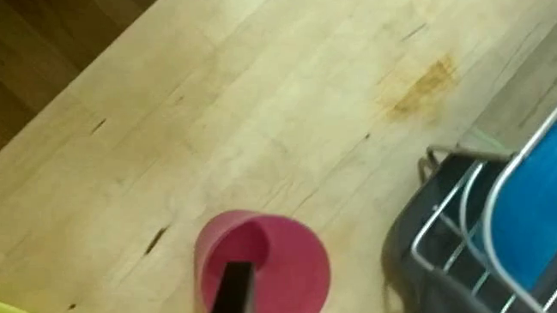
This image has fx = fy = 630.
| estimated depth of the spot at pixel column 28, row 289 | 0.398 m |
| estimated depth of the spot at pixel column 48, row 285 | 0.401 m |
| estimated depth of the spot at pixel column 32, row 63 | 1.244 m |
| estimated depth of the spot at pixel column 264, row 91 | 0.431 m |
